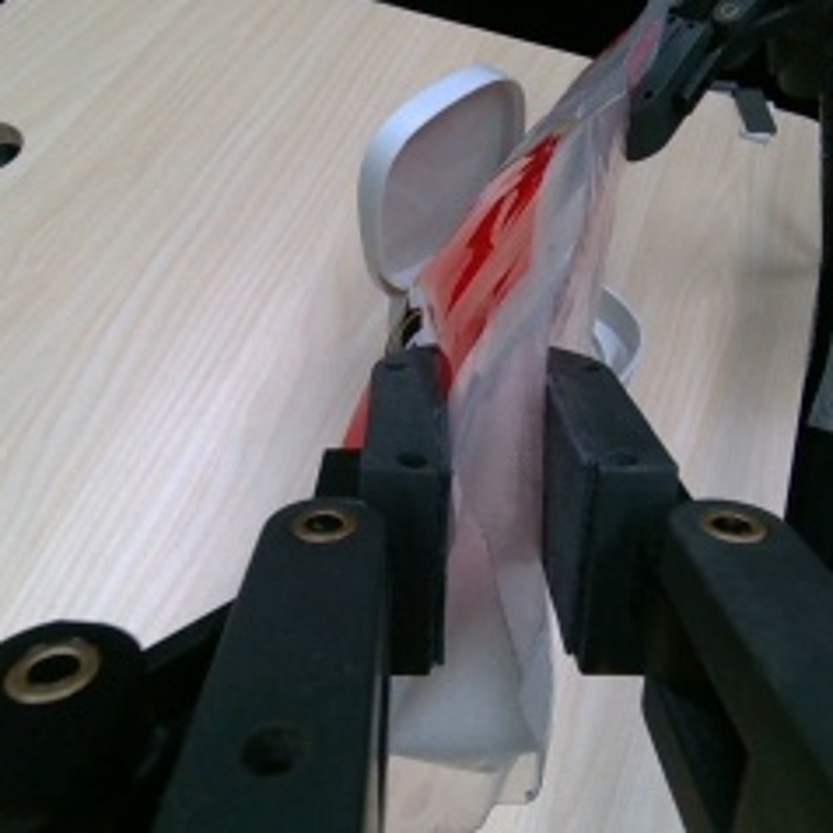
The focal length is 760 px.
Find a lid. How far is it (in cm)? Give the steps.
Pixel: (439, 148)
Endpoints: (365, 248), (497, 72)
Size in the image = √((497 - 365)² + (248 - 72)²) = 220 px
Actual size ≈ 7.3 cm
Distance from the camera = focal length × actual size / size in the image = 760 × 7.3 / 220 = 25.2 cm
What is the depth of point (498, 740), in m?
0.102
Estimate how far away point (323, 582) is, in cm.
6.8
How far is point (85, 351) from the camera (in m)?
0.402
